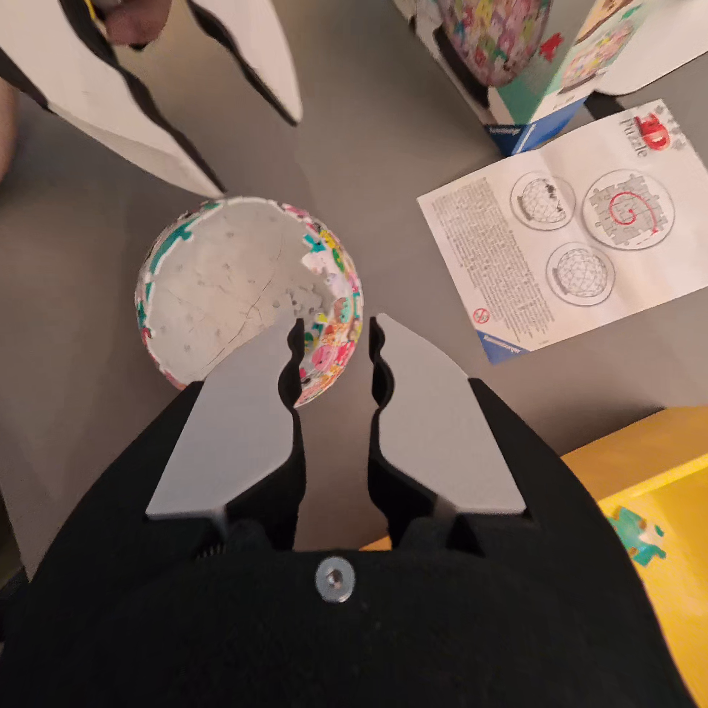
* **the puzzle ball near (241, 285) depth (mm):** 164
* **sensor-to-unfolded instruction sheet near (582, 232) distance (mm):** 270
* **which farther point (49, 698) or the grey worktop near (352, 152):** grey worktop near (352, 152)
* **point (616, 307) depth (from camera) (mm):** 263
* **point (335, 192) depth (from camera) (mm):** 287
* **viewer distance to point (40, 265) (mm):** 298
